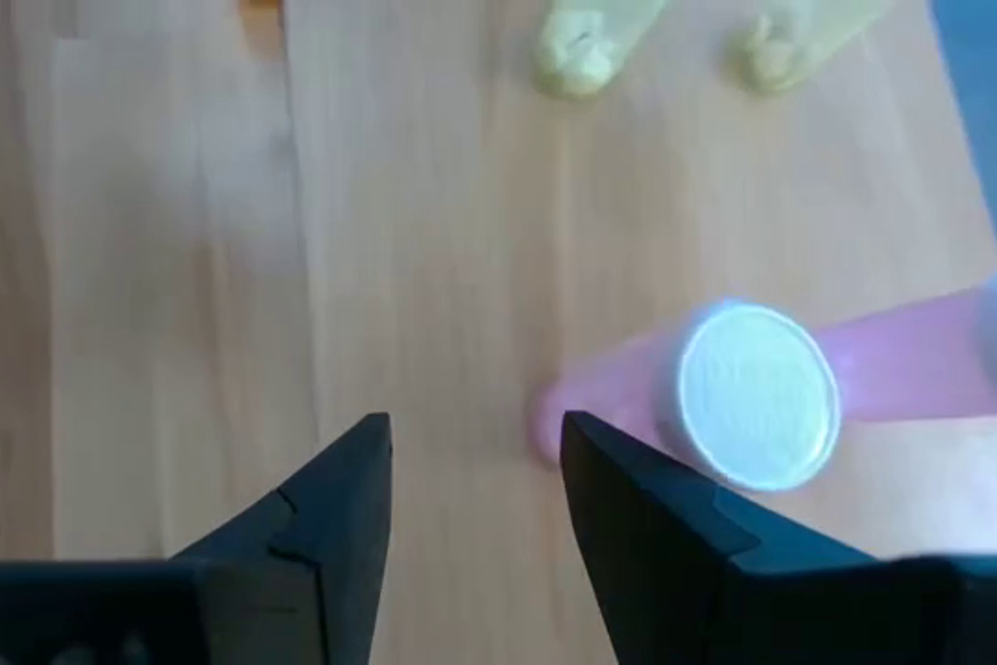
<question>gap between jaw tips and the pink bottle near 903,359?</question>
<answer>81 mm</answer>
